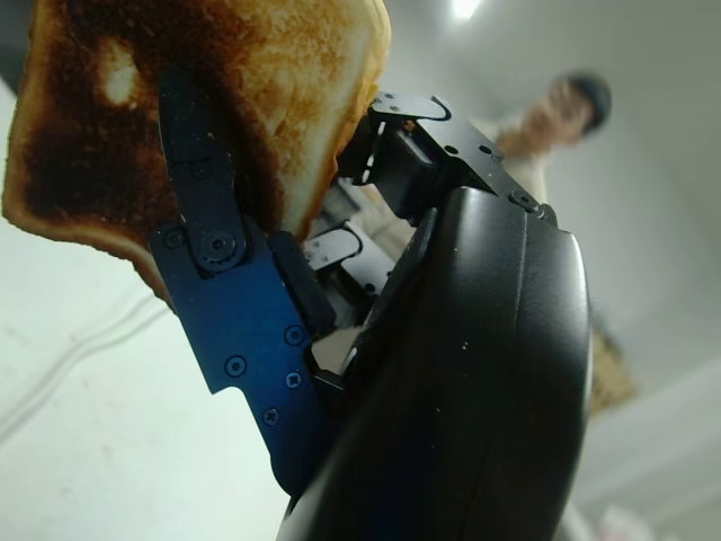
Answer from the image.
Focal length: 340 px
- How far is point (589, 165) away from point (619, 298) (m)?
= 1.35
- I want to know how far point (580, 196) is from the camera. (in m)
= 3.07
- Checking: how far is point (220, 516) from my camera right now (m)?
= 0.33
